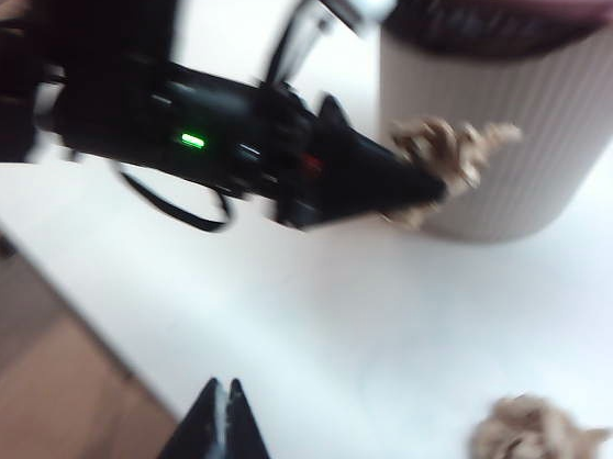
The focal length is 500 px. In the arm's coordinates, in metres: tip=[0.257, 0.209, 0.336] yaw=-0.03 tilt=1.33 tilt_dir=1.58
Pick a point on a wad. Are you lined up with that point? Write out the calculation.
Wad: pixel (536, 433)
Spot straight below the gripper: below the image
Gap right in the image: about 0.151 m
Gap up in the image: about 0.087 m
Image right, in the arm's axes = (cos(yaw), sin(yaw)) = (cos(-0.03), sin(-0.03)) = (1.000, -0.030)
Image up, in the arm's axes = (-sin(yaw), cos(yaw)) = (0.030, 1.000)
Move = gap right * image right + gap up * image up = 0.151 * (1.000, -0.030) + 0.087 * (0.030, 1.000) = (0.154, 0.082) m
New position = tip + move = (0.257, 0.209) + (0.154, 0.082) = (0.411, 0.291) m
Distance to move = sqrt(0.154^2 + 0.082^2) = 0.174 m
Lined up (within 0.02 m)? 0.174 >= 0.02, so no
